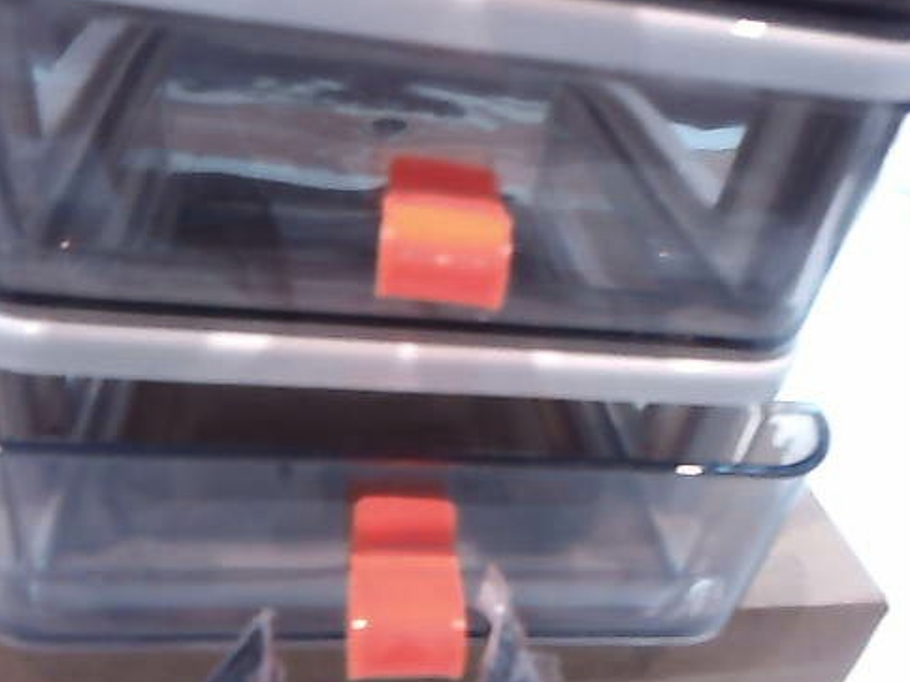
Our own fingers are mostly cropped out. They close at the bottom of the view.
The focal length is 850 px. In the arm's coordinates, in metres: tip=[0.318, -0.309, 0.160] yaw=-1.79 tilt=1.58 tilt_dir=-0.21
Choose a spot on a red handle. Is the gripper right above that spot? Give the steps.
Red handle: at (406, 615)
Going straight down, the gripper lands: below the image
Offset right in the image ≈ 0.004 m
Offset up in the image ≈ 0.020 m
Image right, in the arm's axes = (cos(yaw), sin(yaw)) = (cos(-1.79), sin(-1.79)) = (-0.217, -0.976)
Image up, in the arm's axes = (-sin(yaw), cos(yaw)) = (0.976, -0.217)
Move = offset right · image right + offset up · image up = 0.004 · (-0.217, -0.976) + 0.020 · (0.976, -0.217) = (0.019, -0.008) m
Target = tip + move = (0.318, -0.309) + (0.019, -0.008) = (0.337, -0.317) m
Distance to move = √(0.019² + (-0.008)²) = 0.021 m
Lined up (within 0.02 m)? 0.021 ≥ 0.02, so no
